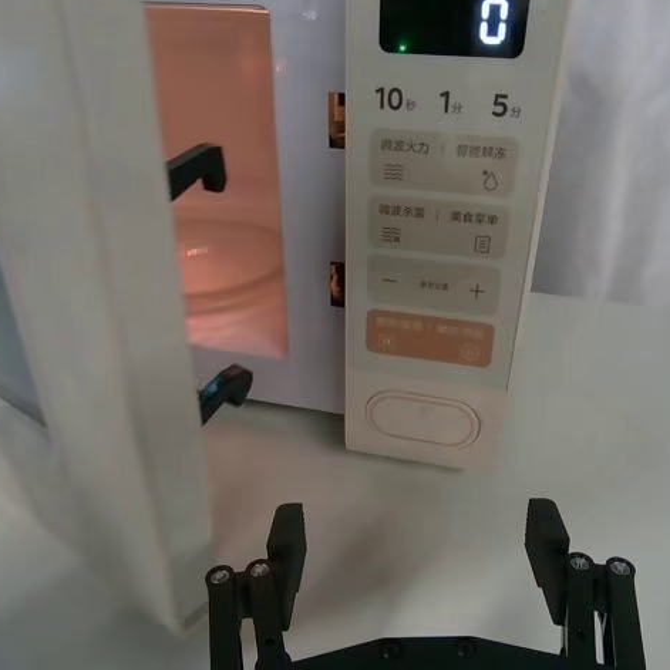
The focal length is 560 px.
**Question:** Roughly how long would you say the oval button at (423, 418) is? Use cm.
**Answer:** 5.7 cm

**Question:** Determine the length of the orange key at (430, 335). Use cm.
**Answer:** 5.8 cm

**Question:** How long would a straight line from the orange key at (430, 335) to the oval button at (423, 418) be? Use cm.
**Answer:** 4.8 cm

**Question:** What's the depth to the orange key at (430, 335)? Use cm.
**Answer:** 25.7 cm

